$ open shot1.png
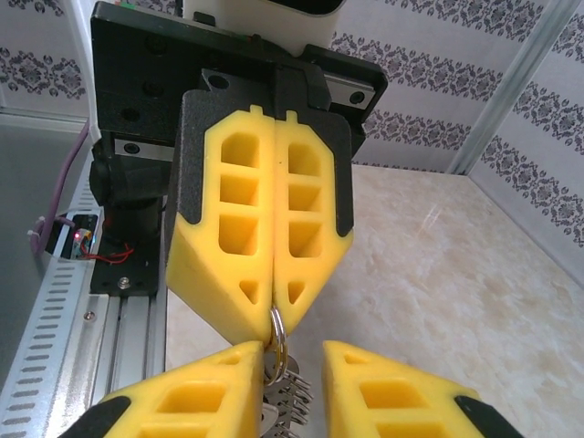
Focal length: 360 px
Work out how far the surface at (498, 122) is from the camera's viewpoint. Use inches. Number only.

33.8

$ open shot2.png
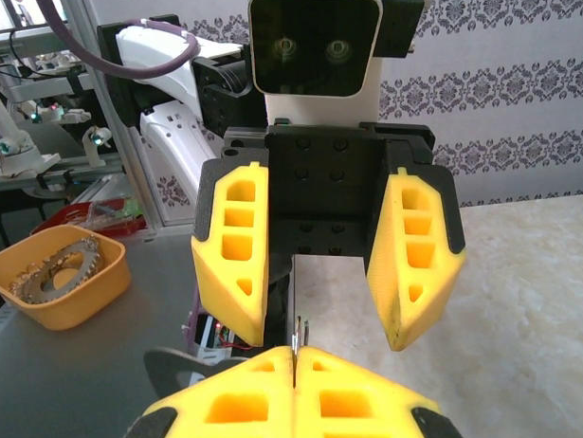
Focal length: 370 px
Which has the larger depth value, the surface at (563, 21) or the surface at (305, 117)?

surface at (563, 21)

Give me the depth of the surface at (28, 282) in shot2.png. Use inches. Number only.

24.3

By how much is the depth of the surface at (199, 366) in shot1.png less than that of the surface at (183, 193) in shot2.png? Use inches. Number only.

27.7

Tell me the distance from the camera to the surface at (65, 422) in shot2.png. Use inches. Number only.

16.8

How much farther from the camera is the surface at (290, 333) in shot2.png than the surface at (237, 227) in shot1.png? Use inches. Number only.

15.9

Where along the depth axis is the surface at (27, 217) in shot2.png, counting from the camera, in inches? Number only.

74.2

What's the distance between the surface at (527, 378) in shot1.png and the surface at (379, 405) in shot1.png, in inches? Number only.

19.5

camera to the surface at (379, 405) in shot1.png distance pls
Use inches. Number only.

2.9

